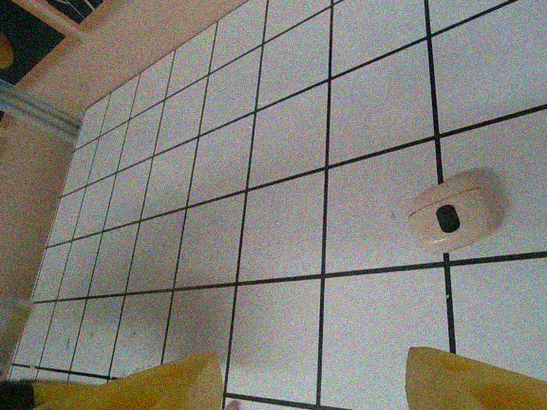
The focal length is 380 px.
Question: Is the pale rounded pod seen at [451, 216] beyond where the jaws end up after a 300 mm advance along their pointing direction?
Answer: no

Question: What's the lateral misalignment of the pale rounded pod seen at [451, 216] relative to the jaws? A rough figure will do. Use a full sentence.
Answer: Lining my fingers up with the pale rounded pod seen at [451, 216] takes a sideways move of 91 mm to the right.

